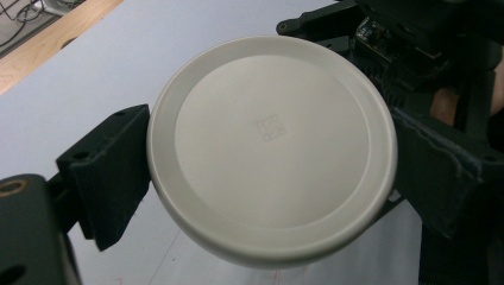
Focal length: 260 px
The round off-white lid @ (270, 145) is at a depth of 8.3 centimetres.
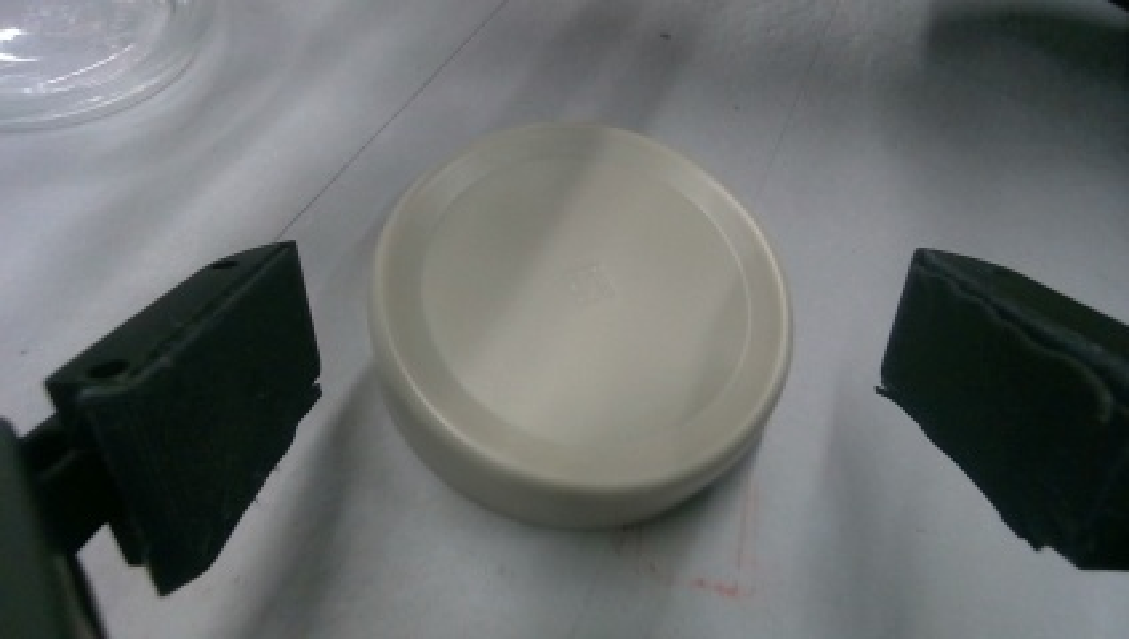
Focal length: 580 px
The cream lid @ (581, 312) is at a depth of 10.7 centimetres.
